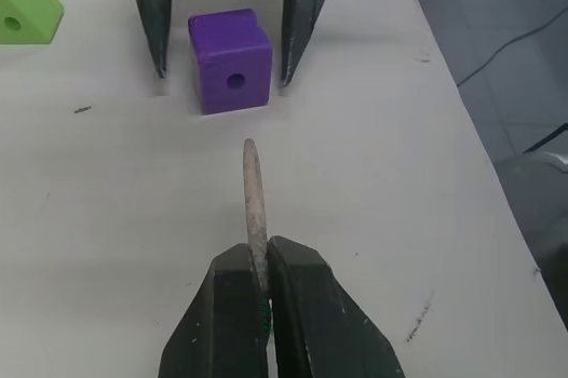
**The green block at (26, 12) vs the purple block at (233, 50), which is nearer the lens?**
purple block

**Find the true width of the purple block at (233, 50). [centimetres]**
2.8

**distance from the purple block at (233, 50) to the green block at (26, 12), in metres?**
0.107

